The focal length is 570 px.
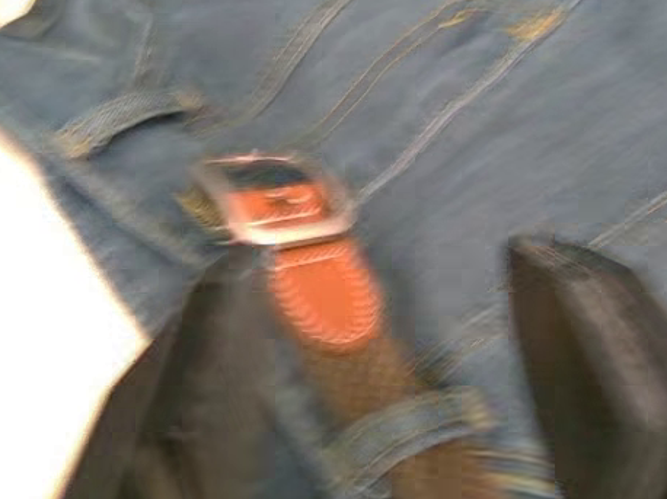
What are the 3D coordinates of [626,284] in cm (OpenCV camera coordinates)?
(3.9, 0.5, 7.3)

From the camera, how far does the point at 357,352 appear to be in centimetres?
16.7

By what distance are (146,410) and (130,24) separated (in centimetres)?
30.4

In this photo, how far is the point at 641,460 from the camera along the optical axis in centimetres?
5.8

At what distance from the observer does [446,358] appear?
17.1 centimetres

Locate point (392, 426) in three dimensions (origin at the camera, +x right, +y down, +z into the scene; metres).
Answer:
(0.016, 0.048, 0.156)

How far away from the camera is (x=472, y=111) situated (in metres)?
0.207

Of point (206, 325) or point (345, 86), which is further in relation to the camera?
point (345, 86)

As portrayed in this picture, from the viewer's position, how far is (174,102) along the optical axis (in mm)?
278

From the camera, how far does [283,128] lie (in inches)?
10.01

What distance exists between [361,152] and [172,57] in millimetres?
131

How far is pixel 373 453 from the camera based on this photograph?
0.155 meters

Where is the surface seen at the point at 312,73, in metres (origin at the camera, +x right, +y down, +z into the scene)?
(-0.009, -0.081, 0.259)

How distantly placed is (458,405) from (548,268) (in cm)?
8.9

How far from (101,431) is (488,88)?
183 mm

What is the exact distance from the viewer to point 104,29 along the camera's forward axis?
0.321 m

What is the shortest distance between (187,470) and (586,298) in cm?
5.0

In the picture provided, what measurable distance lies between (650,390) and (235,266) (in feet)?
0.190

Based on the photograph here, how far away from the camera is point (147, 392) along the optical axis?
0.066 m
